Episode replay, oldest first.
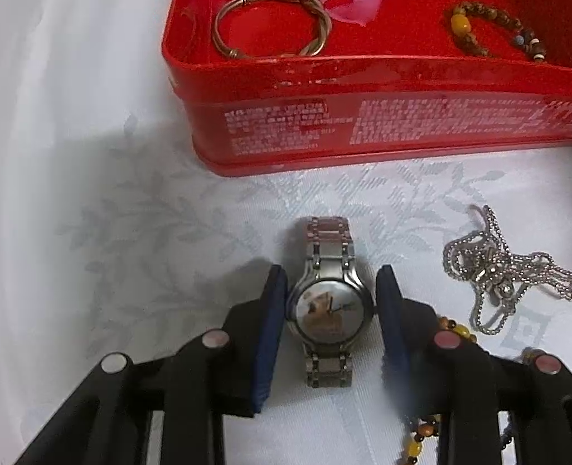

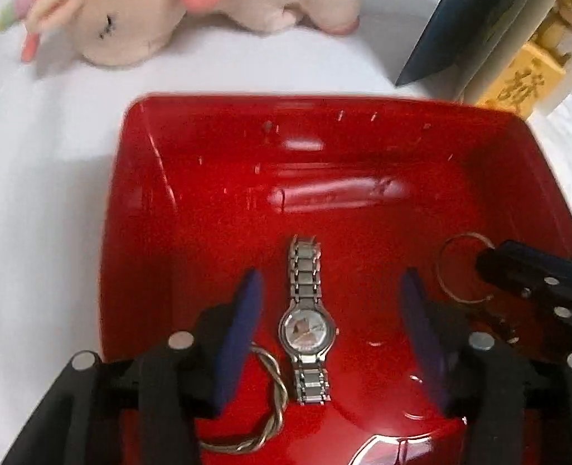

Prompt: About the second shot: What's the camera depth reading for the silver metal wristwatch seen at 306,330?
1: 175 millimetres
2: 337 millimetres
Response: 1: 175 millimetres

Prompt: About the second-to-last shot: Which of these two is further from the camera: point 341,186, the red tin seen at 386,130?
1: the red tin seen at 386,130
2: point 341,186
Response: 2: point 341,186

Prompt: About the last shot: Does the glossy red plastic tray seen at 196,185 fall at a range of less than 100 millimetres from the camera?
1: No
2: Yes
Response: 1: No

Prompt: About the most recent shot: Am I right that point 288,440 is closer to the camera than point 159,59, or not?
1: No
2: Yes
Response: 2: Yes

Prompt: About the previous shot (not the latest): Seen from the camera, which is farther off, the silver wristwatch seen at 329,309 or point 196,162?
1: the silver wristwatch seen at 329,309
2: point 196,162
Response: 2: point 196,162

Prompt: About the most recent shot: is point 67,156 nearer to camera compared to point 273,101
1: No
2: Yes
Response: 1: No

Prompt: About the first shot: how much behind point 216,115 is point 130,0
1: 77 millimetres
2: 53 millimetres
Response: 1: 77 millimetres

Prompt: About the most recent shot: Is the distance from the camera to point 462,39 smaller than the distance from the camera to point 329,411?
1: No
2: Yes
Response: 1: No

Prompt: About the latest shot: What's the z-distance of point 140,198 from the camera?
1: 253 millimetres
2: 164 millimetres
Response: 2: 164 millimetres

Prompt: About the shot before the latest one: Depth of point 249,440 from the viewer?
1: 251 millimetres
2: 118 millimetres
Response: 2: 118 millimetres

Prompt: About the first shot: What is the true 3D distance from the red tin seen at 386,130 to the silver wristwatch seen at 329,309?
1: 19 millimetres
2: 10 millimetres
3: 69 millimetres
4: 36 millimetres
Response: 3: 69 millimetres

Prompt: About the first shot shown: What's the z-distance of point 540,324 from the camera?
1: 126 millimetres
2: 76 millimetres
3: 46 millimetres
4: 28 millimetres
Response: 1: 126 millimetres

